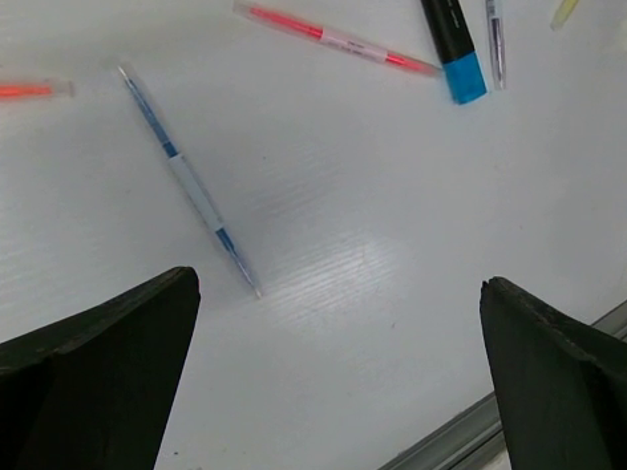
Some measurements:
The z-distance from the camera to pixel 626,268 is 0.52 metres.
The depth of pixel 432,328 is 0.41 metres.
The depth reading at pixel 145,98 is 0.28 metres.
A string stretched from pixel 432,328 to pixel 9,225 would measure 0.29 metres.
